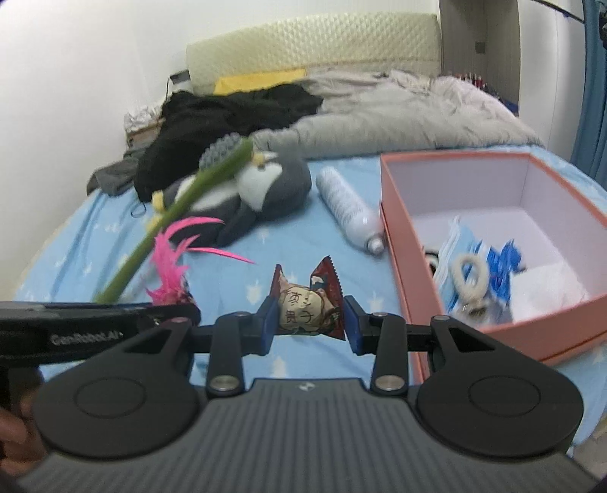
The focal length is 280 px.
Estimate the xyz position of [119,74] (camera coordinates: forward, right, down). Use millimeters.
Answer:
(1423, -1349, -1149)

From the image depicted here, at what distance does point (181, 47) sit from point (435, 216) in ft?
7.167

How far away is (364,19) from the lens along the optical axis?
1451mm

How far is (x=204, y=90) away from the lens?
177.3 cm

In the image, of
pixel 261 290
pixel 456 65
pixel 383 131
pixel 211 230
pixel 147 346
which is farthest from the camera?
pixel 456 65

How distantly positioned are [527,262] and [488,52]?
202.9 centimetres

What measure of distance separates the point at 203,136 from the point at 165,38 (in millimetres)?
1787

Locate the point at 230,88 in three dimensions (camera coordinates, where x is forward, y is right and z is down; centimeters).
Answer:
(162.1, -51.0, -96.2)

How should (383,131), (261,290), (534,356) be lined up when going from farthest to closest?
(383,131) > (261,290) > (534,356)

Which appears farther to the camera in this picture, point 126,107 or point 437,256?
point 126,107

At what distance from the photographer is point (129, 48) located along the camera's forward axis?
143.9cm

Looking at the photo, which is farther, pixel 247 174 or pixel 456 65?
pixel 456 65

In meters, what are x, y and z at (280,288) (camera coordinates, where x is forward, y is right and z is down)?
(0.143, -0.014, 0.027)

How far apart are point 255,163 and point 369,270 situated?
0.278 meters

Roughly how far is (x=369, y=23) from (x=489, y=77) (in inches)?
38.31

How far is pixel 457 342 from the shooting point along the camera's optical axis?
76 mm

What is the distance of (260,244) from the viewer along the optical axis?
1.567 feet

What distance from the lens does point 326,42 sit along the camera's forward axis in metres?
1.573

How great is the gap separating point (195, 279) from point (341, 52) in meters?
1.805

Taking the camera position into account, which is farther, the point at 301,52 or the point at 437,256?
the point at 301,52

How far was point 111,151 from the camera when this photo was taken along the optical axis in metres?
1.499

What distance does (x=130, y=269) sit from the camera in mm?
388

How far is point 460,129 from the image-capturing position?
65.7 cm
